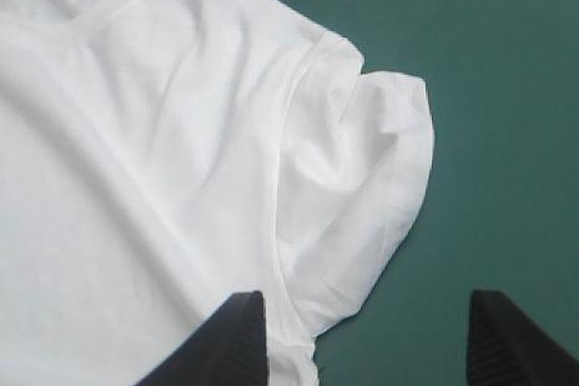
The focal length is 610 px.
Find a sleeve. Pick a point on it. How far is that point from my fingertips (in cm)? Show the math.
Where the fingertips would meet: at (363, 335), depth ≈ 12.2 cm
Sleeve: at (356, 145), depth ≈ 42.6 cm
Forward = object depth − fingertip depth = 42.6 − 12.2 = 30.4 cm
Right of the fingertips ≈ -0.2 cm
Down from the fingertips ≈ -5.1 cm
Straight-line distance = √(forward² + right² + down²) = √(30.4² + (-0.2)² + (-5.1)²) = 30.8 cm
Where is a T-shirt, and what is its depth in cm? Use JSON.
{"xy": [179, 145], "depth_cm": 42.4}
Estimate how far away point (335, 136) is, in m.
0.429
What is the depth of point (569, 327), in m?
0.383
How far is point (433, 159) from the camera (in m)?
0.432
